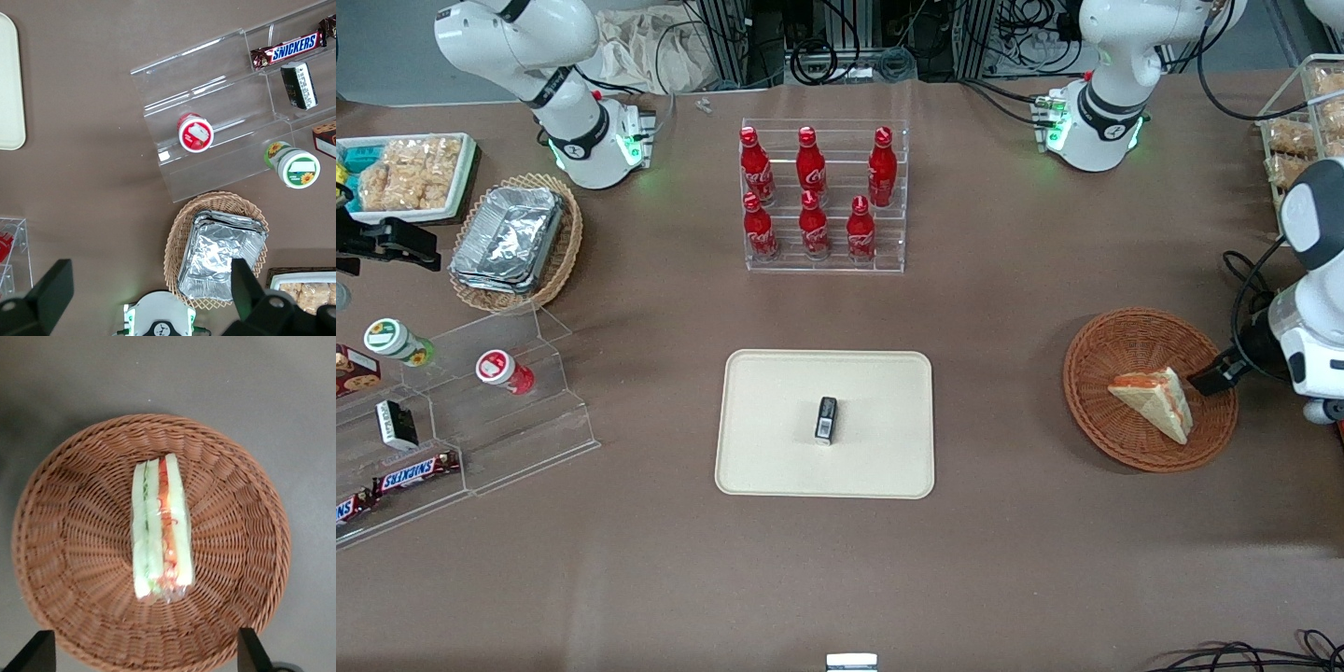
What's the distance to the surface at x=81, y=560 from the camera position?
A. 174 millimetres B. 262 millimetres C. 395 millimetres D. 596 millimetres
C.
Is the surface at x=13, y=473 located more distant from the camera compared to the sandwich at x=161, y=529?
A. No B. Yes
B.
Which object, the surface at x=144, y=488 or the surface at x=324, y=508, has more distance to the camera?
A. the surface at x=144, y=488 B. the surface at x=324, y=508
B.
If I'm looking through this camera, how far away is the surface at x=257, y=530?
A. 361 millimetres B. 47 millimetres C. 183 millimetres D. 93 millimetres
A.
